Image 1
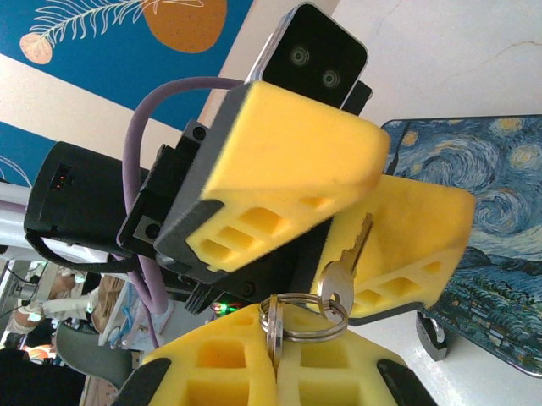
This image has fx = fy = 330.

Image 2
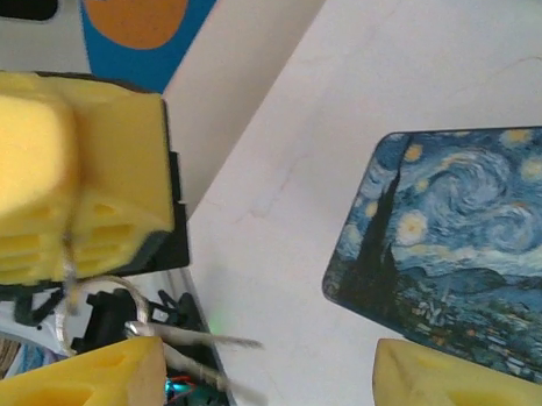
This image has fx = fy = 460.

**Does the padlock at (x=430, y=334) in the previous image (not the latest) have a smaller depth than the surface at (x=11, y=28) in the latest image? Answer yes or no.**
No

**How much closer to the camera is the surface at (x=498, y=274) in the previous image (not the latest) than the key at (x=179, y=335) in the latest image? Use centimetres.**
37.0

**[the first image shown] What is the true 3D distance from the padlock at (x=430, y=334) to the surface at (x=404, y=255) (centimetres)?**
19.1

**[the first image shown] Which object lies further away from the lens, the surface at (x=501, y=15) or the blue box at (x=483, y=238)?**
surface at (x=501, y=15)

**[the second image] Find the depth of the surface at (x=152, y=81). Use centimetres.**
71.3

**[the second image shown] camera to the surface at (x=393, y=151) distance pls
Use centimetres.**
32.1

